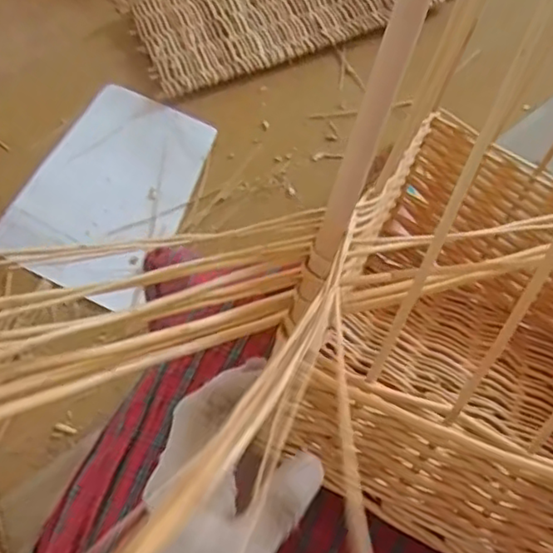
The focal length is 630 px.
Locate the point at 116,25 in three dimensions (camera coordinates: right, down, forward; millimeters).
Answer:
(-275, -431, 1070)

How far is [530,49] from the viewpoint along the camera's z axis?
1.15 m

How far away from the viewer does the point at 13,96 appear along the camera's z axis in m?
1.06

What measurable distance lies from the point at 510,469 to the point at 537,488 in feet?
0.06

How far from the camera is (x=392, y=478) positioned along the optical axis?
0.46 m

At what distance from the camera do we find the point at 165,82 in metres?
1.03

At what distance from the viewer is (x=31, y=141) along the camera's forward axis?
1.02 meters

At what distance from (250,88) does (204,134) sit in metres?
0.12

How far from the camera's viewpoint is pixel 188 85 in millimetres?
1030

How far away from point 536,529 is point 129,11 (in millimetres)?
1001

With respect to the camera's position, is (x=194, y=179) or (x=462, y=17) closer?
(x=194, y=179)

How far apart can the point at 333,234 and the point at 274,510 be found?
151 millimetres

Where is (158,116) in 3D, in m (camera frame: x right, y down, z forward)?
(-0.190, -0.257, 1.008)

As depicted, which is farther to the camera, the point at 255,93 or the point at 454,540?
the point at 255,93

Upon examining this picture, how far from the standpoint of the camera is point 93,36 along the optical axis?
3.485 ft

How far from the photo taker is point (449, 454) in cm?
42.7

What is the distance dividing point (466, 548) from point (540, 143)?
830mm

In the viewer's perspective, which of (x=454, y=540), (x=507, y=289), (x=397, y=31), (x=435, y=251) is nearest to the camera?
(x=397, y=31)

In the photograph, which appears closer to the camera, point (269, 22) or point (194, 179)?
point (194, 179)

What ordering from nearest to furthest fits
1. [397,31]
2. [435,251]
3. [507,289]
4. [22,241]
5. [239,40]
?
[397,31]
[435,251]
[507,289]
[22,241]
[239,40]

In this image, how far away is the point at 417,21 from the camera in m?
0.28

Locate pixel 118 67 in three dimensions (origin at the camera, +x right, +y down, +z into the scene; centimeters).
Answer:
(-26.2, -34.7, 104.1)

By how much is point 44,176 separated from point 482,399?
736mm
